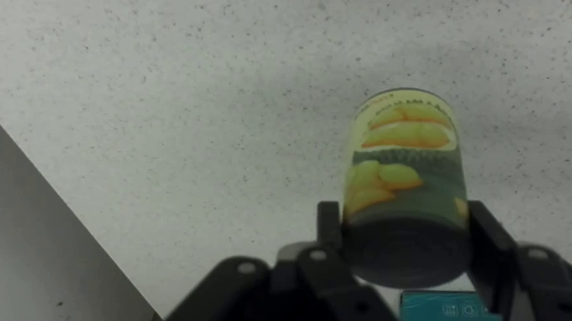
Figure out the length of the small yellow-green can near (406, 245). Answer in inches. Leave out the unit.
3.0
need width of the small yellow-green can near (406, 245)
Answer in inches. Leave out the unit.
1.6
What depth would a depth sensor at the camera report for the small yellow-green can near (406, 245), in inches? Leave out the unit.
5.9
